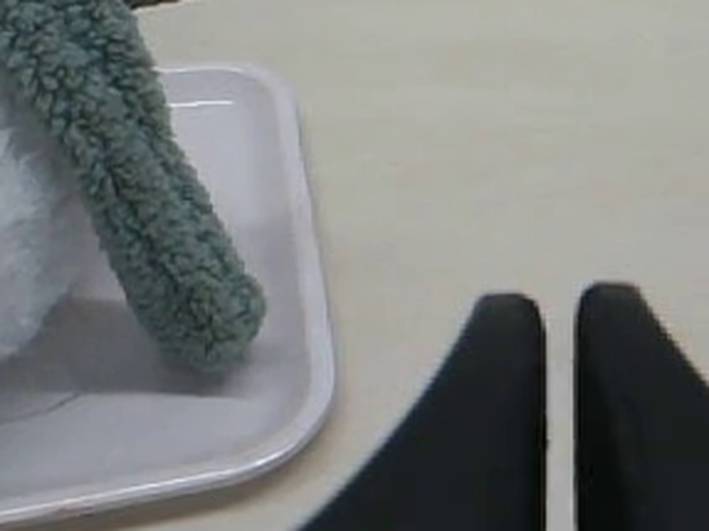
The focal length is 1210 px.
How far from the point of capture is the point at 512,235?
425 millimetres

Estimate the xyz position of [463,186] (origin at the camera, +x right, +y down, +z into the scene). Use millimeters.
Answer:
(39, -28, 446)

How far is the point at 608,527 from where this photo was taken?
9.3cm

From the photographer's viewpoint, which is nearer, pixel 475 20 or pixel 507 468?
pixel 507 468

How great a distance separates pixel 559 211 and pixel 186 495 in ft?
0.528

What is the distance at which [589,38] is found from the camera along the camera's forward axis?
1.692 ft

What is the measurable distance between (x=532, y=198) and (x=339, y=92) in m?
0.102

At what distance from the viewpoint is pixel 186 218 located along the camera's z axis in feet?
1.126

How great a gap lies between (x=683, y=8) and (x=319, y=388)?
268 mm

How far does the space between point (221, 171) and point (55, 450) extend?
0.421ft

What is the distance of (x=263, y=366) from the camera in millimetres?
389

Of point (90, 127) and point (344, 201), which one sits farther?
point (344, 201)

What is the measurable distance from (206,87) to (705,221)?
20.5 centimetres

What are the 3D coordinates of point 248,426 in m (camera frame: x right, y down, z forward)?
(-0.030, 0.046, 0.373)

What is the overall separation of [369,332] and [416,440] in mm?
306

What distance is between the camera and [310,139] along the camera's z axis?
1.552 feet

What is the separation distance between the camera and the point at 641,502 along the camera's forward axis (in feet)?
0.259

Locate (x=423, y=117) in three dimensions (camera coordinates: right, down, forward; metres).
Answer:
(0.027, -0.058, 0.480)

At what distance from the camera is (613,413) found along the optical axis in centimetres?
9.2

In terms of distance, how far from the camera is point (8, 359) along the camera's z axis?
399mm

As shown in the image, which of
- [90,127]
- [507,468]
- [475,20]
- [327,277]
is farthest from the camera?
[475,20]

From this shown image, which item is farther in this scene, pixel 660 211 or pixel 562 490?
pixel 660 211

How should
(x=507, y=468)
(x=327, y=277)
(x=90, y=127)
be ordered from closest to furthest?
(x=507, y=468), (x=90, y=127), (x=327, y=277)
